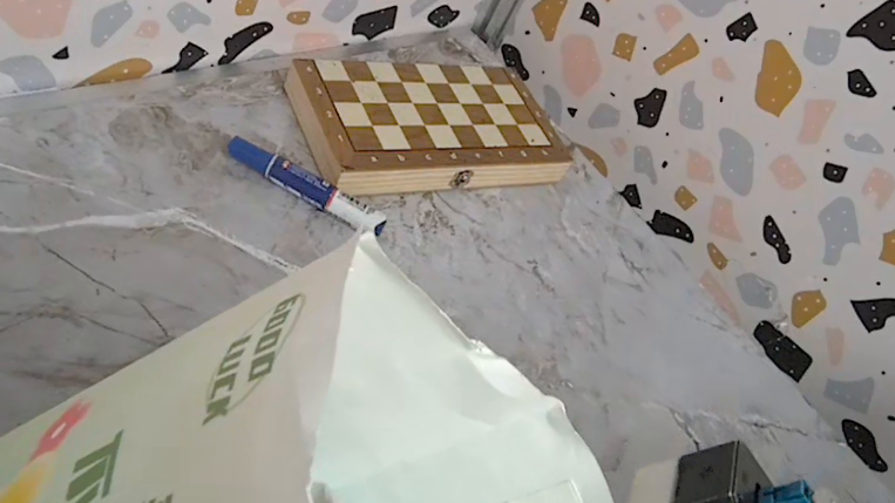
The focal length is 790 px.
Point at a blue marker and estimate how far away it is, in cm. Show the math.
Location: (266, 163)
Edges: (230, 143), (383, 229)
Span in pixels = sqrt((383 - 230)**2 + (229 - 143)**2) = 176 px
Actual span ~ 12.9 cm
Distance = focal length * actual span / span in pixels = 790 * 12.9 / 176 = 57.9 cm
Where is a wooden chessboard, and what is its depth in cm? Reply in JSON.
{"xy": [399, 124], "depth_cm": 65.2}
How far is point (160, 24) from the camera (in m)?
0.62
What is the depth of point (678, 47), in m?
0.77
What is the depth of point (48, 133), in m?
0.54
